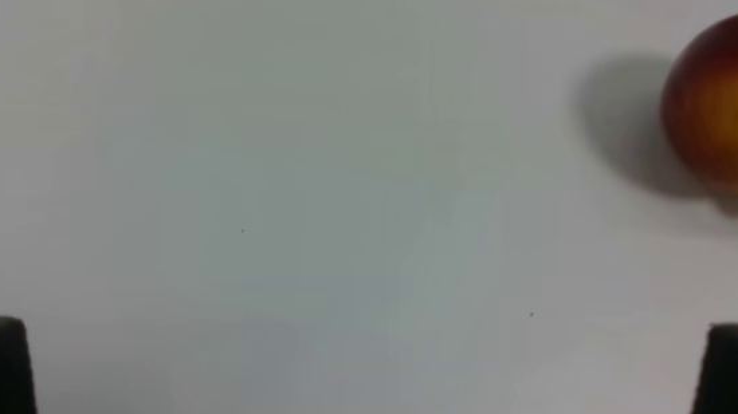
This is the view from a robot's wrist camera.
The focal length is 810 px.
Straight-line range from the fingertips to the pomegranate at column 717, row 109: 287 millimetres.
